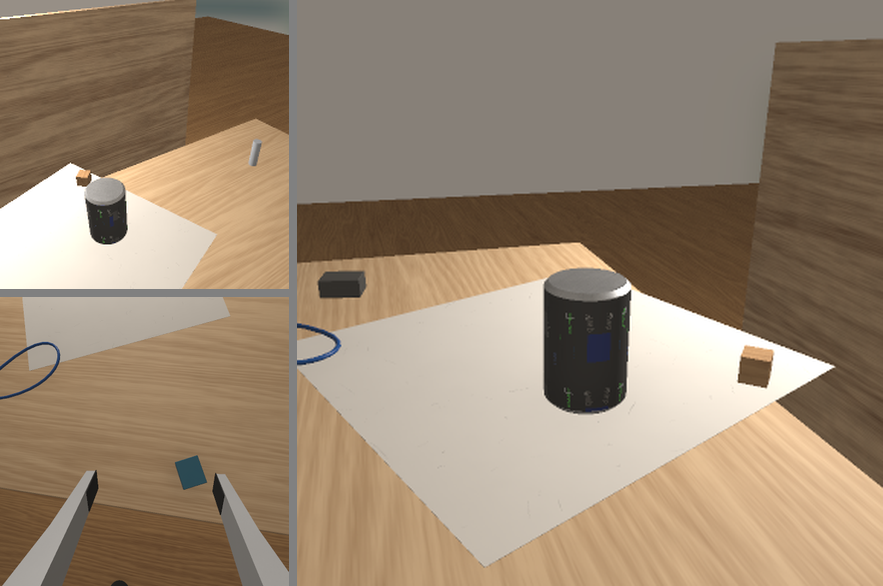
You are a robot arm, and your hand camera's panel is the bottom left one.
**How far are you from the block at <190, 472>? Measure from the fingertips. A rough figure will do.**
approx. 143 mm

